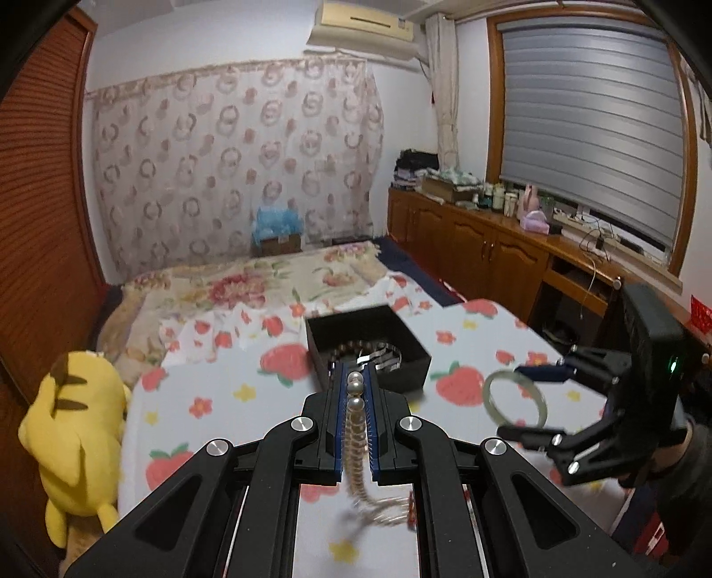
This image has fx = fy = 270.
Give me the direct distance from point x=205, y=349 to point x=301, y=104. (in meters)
My estimate is 1.83 meters.
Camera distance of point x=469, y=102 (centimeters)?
It's roughly 160 centimeters from the lens.
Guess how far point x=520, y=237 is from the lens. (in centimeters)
Close to 123 centimeters.
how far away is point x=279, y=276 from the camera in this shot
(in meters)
Its depth is about 1.23 meters.
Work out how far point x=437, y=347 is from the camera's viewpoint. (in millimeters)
The depth is 414 millimeters.
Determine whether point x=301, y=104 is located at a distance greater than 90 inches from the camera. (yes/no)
no
